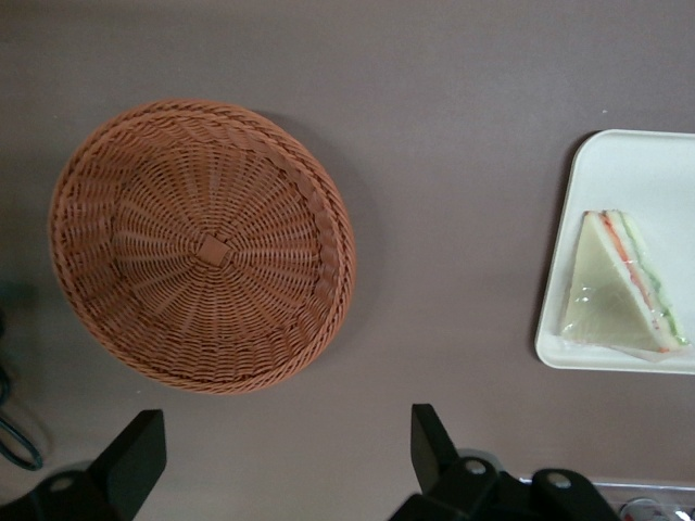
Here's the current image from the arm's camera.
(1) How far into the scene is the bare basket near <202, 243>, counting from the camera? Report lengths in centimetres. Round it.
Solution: Around 44 centimetres
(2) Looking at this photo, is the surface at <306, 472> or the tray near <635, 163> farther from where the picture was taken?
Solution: The surface at <306, 472>
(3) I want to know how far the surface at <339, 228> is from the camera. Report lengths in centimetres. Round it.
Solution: Around 39 centimetres
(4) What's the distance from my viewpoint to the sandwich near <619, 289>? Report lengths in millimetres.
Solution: Around 435 millimetres
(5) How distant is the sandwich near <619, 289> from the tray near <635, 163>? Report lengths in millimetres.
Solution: Around 129 millimetres
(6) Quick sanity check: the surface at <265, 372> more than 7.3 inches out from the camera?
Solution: Yep
